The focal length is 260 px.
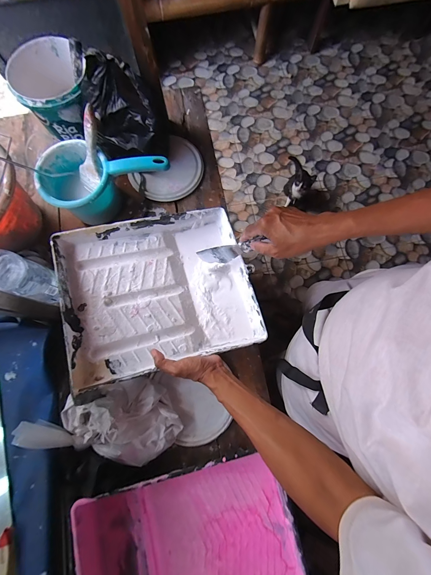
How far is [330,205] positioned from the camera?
1470 millimetres

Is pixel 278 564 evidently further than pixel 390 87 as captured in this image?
No

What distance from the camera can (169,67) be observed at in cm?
172.1

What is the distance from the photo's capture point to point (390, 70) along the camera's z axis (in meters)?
1.72

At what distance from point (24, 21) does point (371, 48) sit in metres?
2.06

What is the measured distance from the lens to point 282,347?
3.522ft

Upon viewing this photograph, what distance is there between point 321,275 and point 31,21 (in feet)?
6.20

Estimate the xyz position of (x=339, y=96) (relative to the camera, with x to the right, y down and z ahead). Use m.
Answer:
(0.787, -1.213, 1.668)

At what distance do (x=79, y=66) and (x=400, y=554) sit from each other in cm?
86.4

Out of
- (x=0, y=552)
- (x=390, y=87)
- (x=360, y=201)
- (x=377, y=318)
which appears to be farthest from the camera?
(x=390, y=87)

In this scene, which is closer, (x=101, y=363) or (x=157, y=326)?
(x=101, y=363)

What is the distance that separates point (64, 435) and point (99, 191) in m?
0.46

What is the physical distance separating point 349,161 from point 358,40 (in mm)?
952

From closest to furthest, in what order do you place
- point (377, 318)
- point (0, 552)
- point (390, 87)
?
1. point (377, 318)
2. point (0, 552)
3. point (390, 87)

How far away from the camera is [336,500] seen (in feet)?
0.91

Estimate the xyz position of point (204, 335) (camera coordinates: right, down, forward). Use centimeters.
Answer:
(-2.2, 9.8, 53.8)

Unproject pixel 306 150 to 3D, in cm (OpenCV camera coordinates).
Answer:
(54.1, -81.4, 155.4)

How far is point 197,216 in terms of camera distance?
56.5 centimetres

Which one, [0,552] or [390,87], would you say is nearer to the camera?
[0,552]

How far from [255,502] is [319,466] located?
0.26 m

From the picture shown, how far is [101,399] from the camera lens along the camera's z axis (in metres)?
0.45

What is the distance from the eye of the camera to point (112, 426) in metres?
0.43

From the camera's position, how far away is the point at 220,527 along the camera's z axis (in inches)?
18.69
